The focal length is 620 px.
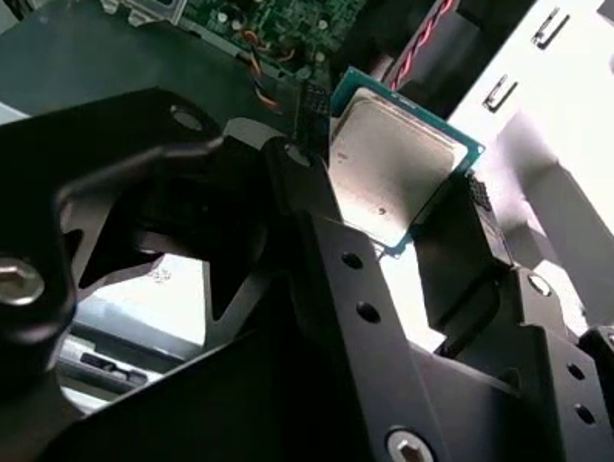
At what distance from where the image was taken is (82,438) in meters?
0.062

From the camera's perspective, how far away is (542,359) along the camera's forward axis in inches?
3.81

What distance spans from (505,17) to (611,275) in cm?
16.7

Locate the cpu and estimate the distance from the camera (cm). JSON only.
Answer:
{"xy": [386, 166], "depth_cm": 15.1}

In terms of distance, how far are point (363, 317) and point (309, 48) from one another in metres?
0.270

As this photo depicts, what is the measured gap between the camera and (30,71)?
22.5cm

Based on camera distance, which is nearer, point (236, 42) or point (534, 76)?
point (534, 76)

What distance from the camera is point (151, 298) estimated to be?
24.5 centimetres

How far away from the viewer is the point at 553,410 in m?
0.085

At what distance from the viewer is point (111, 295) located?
24.5cm

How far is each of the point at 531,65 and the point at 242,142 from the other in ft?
0.322

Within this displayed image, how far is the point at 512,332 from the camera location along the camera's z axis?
11.0 cm

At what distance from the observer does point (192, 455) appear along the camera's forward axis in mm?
64

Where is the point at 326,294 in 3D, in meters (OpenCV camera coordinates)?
(0.003, 0.009, 0.083)

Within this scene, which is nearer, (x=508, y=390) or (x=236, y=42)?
(x=508, y=390)

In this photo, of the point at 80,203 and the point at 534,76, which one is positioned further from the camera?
the point at 534,76

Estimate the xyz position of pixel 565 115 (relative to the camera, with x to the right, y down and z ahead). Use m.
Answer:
(0.155, -0.069, 0.364)

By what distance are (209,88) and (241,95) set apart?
2.0 cm
